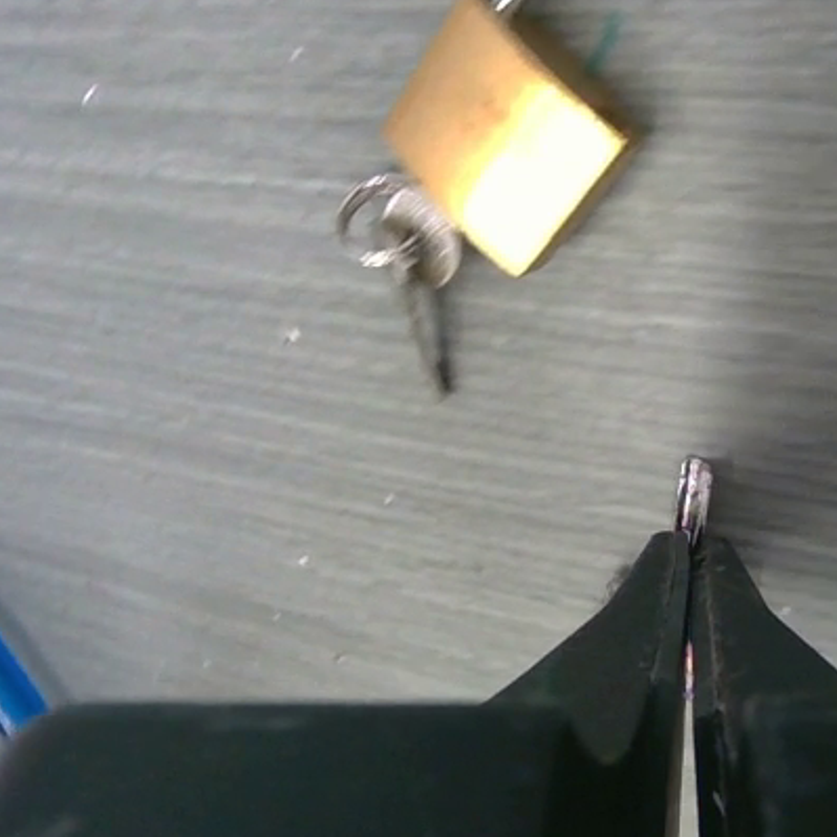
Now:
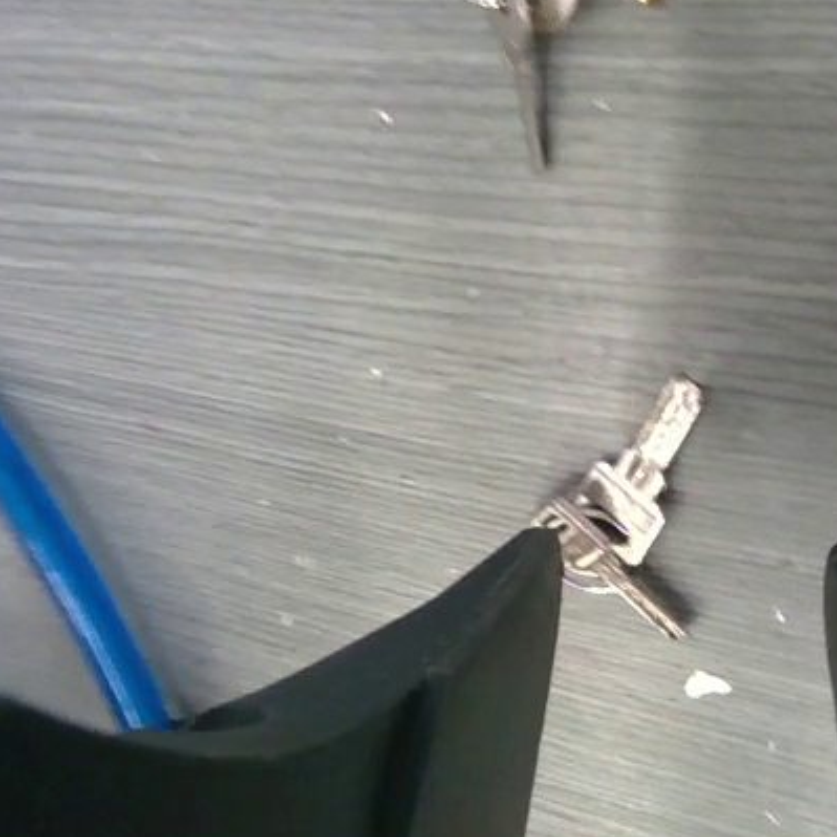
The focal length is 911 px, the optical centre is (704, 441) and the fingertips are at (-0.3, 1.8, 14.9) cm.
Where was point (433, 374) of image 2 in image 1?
[357, 568]
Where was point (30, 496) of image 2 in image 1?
out of view
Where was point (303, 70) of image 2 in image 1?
[211, 286]
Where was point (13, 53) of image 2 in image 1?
out of view
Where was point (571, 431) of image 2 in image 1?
[493, 632]
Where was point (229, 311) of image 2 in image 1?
[162, 494]
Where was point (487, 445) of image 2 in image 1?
[414, 636]
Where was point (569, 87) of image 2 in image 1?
[465, 323]
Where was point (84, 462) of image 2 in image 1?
[37, 614]
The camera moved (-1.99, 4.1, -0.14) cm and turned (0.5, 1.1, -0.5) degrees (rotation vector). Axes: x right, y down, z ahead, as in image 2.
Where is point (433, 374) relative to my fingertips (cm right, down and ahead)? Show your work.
In image 1: (357, 568)
Lens distortion: small
Corrected for the turn = (357, 568) rotated by (-0.5, -1.1, 0.5) degrees = (335, 574)
Parallax in y = 574 - 374 = 200 px
Pixels from centre = 574 - 441 = 133 px
Depth = (focal length * move down - pixels from centre * move ahead) / parallax = (911 * 4.1 - 133 * (-0.14)) / 200 = (3735.1 - (-18.62)) / 200 = 3753.72 / 200 = 18.8 cm
Right of the camera = (x - centre x) * depth / focal length = (433 - 704) * 18.8 / 911 = -5.6 cm
Down from the camera = (y - centre y) * depth / focal length = (374 - 441) * 18.8 / 911 = -1.4 cm
Offset = (right, down, depth) - fingertips = (-5.6, -1.4, 18.8) - (-0.3, 1.8, 14.9) = (-5.3, -3.2, 3.9) cm
Would closing now pinch that exact spot? no
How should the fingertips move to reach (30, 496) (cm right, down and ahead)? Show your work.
In image 1: out of view, so can't triangulate
Depth ≈ 23.6 cm
Right of the camera ≈ -17.7 cm
Down from the camera ≈ 1.4 cm
Offset = (right, down, depth) - fingertips = (-17.7, 1.4, 23.6) - (-0.3, 1.8, 14.9) = (-17.4, -0.4, 8.7) cm
Would closing now pinch that exact spot? no
